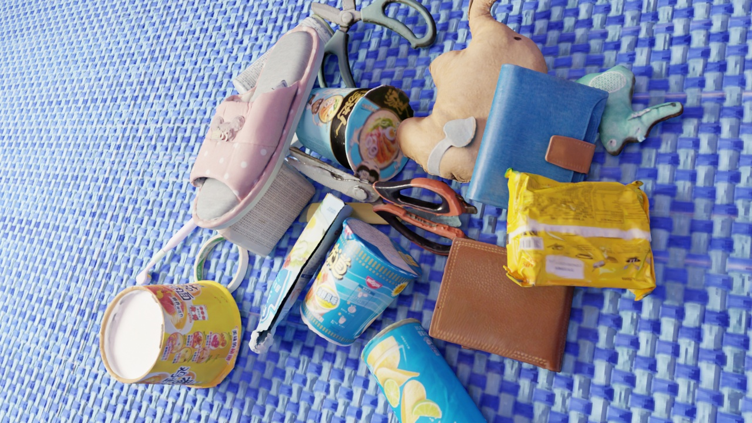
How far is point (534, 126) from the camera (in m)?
0.49
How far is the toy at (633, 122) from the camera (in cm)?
51.9
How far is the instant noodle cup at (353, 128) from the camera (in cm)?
63.4
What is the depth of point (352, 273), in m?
0.52
